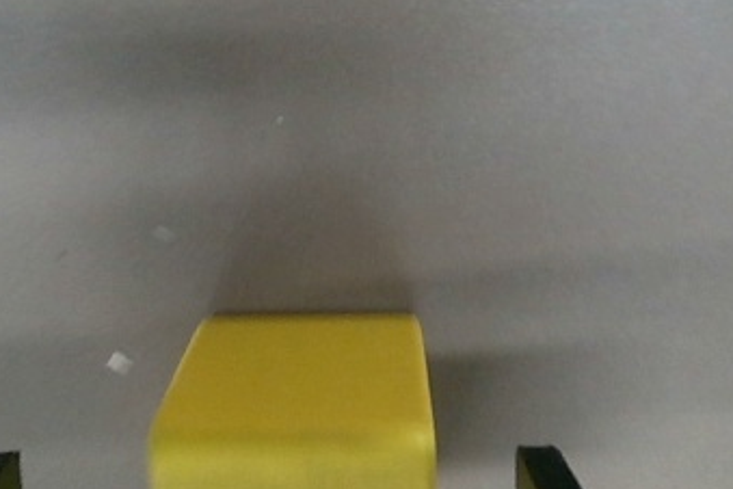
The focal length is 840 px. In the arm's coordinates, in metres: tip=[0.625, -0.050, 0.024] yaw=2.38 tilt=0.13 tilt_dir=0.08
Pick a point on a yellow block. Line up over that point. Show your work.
Yellow block: pixel (292, 431)
Where the gripper would land: (270, 463)
Gap right in the image ≈ 0.007 m
Gap up in the image ≈ 0.015 m
Image right, in the arm's axes = (cos(yaw), sin(yaw)) = (cos(2.38), sin(2.38)) = (-0.724, 0.690)
Image up, in the arm's axes = (-sin(yaw), cos(yaw)) = (-0.690, -0.724)
Move = gap right × image right + gap up × image up = 0.007 × (-0.724, 0.690) + 0.015 × (-0.690, -0.724) = (-0.015, -0.006) m
Target = tip + move = (0.625, -0.050) + (-0.015, -0.006) = (0.610, -0.056) m
Distance to move = √((-0.015)² + (-0.006)²) = 0.016 m
Lined up before moving (within 0.02 m)? 0.016 < 0.02, so yes
